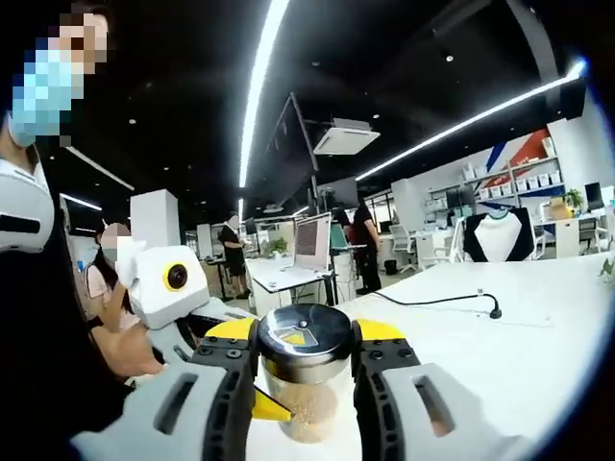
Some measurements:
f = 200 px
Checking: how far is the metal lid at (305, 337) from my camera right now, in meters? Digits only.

0.10

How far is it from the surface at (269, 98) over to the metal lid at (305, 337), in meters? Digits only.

2.94

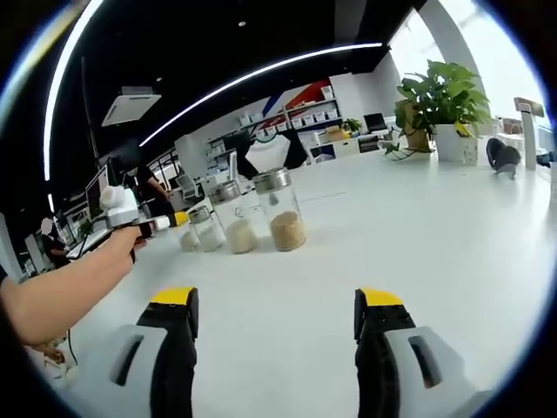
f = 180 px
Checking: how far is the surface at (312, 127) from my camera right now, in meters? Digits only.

4.50

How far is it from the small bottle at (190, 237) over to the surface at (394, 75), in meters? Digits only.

4.61

